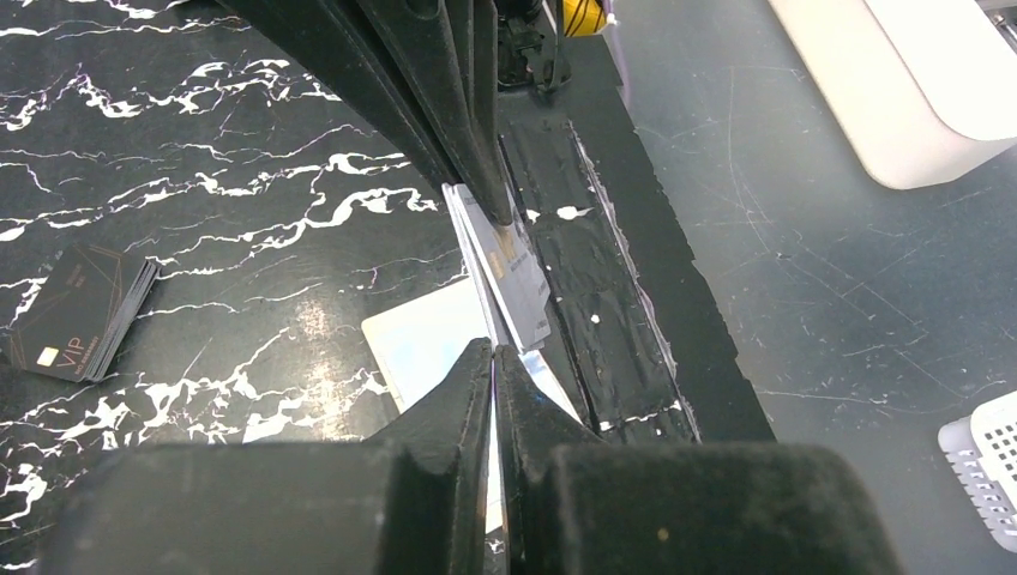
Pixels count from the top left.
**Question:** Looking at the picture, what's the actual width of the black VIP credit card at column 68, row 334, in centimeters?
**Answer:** Approximately 6.1 centimeters.

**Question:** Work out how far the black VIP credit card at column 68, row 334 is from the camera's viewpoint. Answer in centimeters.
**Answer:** Its depth is about 32.7 centimeters.

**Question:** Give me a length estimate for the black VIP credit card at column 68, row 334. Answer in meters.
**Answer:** close to 0.087 meters

